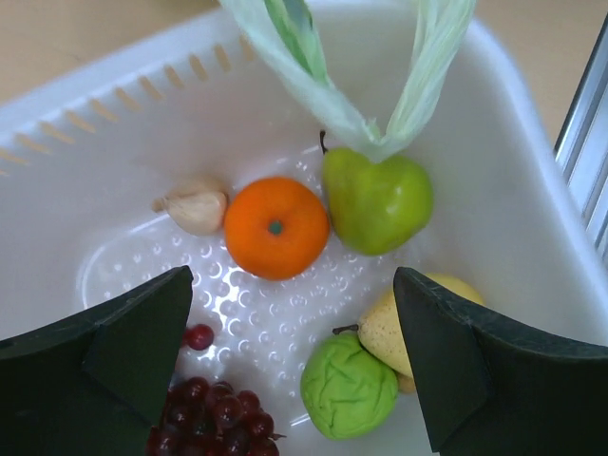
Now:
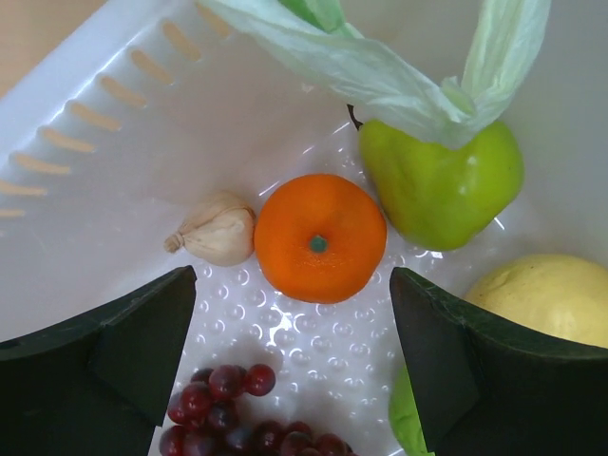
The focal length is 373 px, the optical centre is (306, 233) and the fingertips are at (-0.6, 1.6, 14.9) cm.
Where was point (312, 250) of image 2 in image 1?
[271, 232]
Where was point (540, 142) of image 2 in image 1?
[447, 189]
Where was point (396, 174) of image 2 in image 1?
[344, 189]
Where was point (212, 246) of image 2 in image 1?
[190, 214]
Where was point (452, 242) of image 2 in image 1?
[375, 248]
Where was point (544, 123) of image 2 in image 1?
[451, 176]
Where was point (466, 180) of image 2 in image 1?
[392, 203]
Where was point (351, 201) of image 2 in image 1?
[307, 202]
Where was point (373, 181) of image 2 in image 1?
[327, 196]
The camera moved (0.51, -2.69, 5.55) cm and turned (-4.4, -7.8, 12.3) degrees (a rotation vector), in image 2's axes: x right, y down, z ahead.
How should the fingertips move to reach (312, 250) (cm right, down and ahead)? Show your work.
Match in image 1: (271, 232)
Lens distortion: small
With the camera's turn undone = (271, 232) rotated by (4.4, 7.8, -12.3) degrees = (319, 206)
Shift in y = 206 − 250 = -44 px
Pixels from centre = 206 − 233 = -27 px
Depth = (focal length × move down − pixels from centre × move ahead) / shift = (373 × (-2.69) − (-27) × 5.55) / (-44) = (-1003.37 − (-149.85)) / (-44) = -853.52 / (-44) = 19.4 cm
Right of the camera = (x − centre x) × depth / focal length = (312 − 306) × 19.4 / 373 = 0.3 cm
Down from the camera = (y − centre y) × depth / focal length = (250 − 233) × 19.4 / 373 = 0.9 cm
Offset = (right, down, depth) − fingertips = (0.3, 0.9, 19.4) − (-0.6, 1.6, 14.9) = (0.9, -0.7, 4.5) cm
Between the fingers? no
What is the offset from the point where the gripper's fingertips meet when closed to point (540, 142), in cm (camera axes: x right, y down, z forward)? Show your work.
Match in image 1: (447, 189)
Lens distortion: small
With the camera's turn undone = (447, 189) rotated by (4.4, 7.8, -12.3) degrees = (494, 119)
Shift in x = 494 − 540 = -46 px
Pixels from centre = 494 − 306 = 188 px
Depth = (focal length × move right − pixels from centre × move ahead) / shift = (373 × 0.51 − 188 × 5.55) / (-46) = (190.23 − 1043.4) / (-46) = -853.17 / (-46) = 18.5 cm
Right of the camera = (x − centre x) × depth / focal length = (540 − 306) × 18.5 / 373 = 11.6 cm
Down from the camera = (y − centre y) × depth / focal length = (142 − 233) × 18.5 / 373 = -4.5 cm
Offset = (right, down, depth) − fingertips = (11.6, -4.5, 18.5) − (-0.6, 1.6, 14.9) = (12.2, -6.1, 3.6) cm
Between the fingers? no
